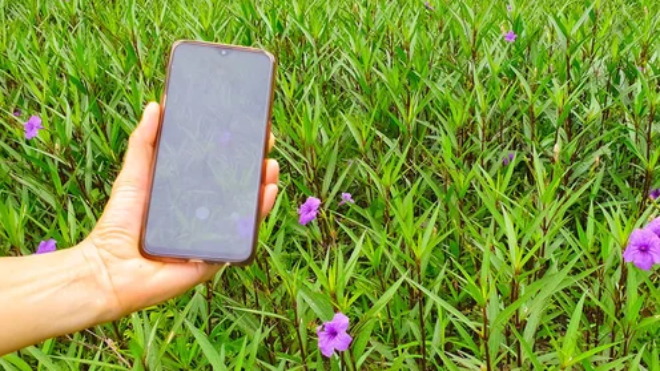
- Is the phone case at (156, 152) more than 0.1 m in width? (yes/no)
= No
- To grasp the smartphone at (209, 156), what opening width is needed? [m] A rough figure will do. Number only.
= 0.08
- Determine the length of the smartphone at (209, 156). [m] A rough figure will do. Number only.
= 0.16
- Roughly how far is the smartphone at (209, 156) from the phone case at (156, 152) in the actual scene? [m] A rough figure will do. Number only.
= 0.04
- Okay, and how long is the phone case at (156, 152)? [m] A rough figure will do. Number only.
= 0.16
